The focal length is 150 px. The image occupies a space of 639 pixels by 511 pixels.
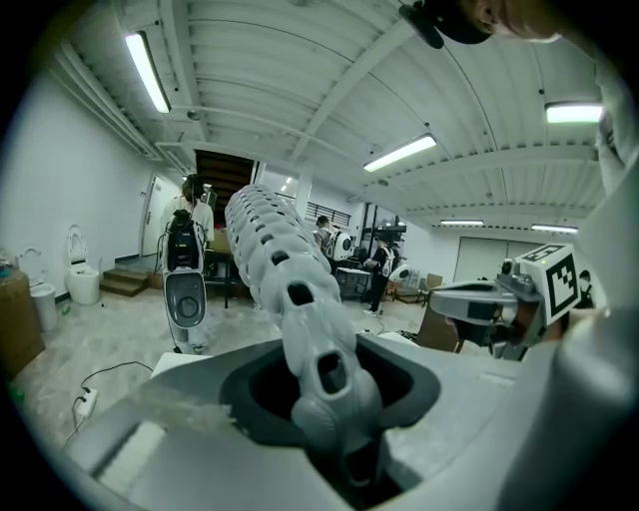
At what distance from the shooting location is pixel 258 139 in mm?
2078

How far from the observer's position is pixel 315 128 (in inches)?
62.30

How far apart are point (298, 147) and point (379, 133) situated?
1.28 m

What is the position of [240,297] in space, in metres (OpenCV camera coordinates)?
(-1.482, 0.715, 2.415)

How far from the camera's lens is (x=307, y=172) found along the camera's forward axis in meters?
2.71

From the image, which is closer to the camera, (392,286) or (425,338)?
(425,338)

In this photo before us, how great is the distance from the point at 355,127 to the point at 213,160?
2817mm

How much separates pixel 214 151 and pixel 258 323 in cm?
304.7

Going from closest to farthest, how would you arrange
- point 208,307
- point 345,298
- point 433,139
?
point 433,139 < point 208,307 < point 345,298

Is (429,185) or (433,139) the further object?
(429,185)

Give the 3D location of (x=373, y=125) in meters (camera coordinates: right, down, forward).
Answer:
(0.649, -1.722, 1.521)

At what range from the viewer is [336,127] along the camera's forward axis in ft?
5.57

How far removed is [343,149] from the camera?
2.18m

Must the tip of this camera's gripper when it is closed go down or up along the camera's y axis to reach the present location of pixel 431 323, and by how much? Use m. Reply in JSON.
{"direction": "down", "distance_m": 0.706}

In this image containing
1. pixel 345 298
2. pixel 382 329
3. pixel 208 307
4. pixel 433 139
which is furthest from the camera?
pixel 345 298

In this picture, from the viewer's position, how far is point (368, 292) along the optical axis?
144.28 inches

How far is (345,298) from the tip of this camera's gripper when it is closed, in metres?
3.60

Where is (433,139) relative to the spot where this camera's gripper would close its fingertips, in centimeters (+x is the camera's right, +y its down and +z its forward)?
(119.1, -134.9, 105.1)

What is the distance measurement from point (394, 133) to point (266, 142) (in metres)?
2.09

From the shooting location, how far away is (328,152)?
2330 mm

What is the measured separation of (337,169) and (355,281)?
2.60 meters

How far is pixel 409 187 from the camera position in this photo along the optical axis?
112.66 inches

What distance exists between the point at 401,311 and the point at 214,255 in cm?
390.5

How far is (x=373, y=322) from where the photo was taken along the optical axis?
2.51 m

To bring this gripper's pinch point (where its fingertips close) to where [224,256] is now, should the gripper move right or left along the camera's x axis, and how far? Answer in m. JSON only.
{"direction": "left", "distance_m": 1.426}

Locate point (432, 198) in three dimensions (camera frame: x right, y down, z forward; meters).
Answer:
(2.608, -1.430, 3.001)
